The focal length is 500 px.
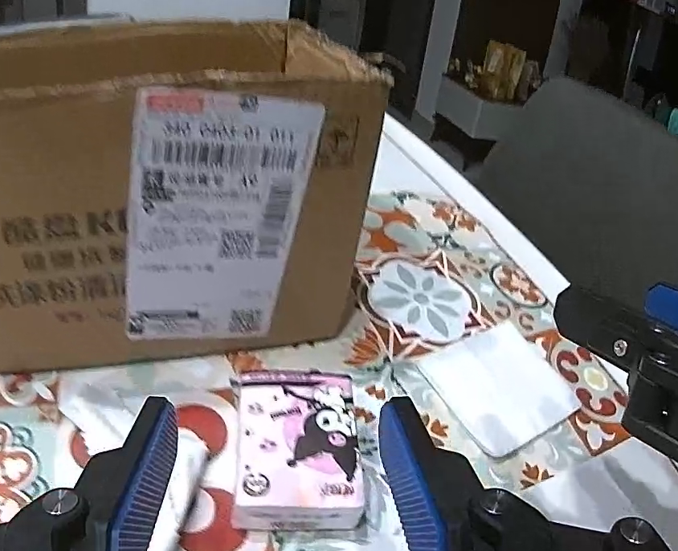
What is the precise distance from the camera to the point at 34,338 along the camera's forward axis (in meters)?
0.207

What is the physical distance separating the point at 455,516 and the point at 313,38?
258mm

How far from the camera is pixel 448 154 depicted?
2.484 meters

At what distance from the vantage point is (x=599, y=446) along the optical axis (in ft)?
0.821

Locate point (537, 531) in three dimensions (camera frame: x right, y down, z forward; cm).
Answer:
(3.5, 4.3, 7.1)

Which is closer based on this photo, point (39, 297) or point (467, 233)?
point (39, 297)

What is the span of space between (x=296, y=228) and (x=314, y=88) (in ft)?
0.216

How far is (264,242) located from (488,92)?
2.340 metres

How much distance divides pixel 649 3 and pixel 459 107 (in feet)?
5.854

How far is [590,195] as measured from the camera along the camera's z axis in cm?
44.1

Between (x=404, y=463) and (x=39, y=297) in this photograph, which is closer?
(x=404, y=463)

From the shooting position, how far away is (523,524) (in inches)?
2.86

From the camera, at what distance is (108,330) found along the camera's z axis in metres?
0.221

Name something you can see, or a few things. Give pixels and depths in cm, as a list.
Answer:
- pink cartoon-printed tissue pack (296,451): 19.2 cm
- open cardboard box (122,194): 18.1 cm

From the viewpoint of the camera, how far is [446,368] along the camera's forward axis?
0.281 m

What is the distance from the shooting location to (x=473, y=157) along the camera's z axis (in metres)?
2.434

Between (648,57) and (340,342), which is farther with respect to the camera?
(648,57)

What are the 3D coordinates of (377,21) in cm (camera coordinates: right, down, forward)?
(31.5, -177.9, 314.9)
